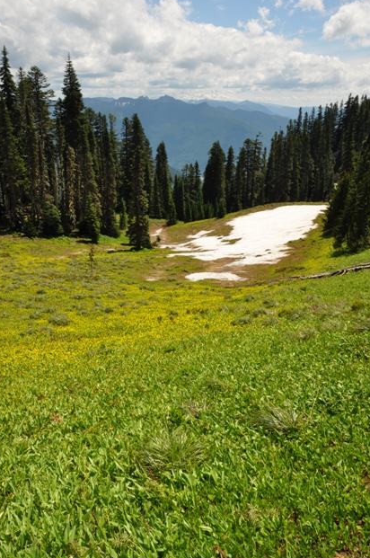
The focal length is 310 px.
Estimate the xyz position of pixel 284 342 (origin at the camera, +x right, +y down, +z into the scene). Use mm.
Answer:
(2937, 1890, 9339)

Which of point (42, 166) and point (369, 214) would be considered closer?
point (369, 214)

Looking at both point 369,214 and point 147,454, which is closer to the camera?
point 147,454

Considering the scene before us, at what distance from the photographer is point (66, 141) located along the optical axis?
62198 mm

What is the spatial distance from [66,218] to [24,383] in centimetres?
5378

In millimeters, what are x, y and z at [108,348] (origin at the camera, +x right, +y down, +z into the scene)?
(-3152, 2841, 12891)

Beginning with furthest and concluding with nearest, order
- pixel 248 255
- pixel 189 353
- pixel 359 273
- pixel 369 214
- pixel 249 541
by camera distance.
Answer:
pixel 248 255, pixel 369 214, pixel 359 273, pixel 189 353, pixel 249 541

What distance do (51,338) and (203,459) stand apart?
524 inches

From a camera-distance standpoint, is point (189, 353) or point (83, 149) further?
point (83, 149)

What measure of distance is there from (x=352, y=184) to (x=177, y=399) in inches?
1841

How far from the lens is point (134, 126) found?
2283 inches

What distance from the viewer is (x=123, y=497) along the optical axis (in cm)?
384

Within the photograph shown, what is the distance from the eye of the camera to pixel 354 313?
11486 millimetres

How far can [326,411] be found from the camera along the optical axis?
524cm

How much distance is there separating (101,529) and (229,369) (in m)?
5.02

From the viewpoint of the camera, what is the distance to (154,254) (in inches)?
2087

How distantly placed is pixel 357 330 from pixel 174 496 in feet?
23.1

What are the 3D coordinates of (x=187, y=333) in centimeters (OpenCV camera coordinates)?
(10, 242, 1390)

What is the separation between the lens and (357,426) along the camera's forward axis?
4.66 meters

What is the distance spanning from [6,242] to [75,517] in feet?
173

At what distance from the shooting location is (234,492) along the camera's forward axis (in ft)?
12.3

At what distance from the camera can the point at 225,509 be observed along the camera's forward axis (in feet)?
11.5

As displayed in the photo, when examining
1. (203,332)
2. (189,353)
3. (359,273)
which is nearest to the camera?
(189,353)
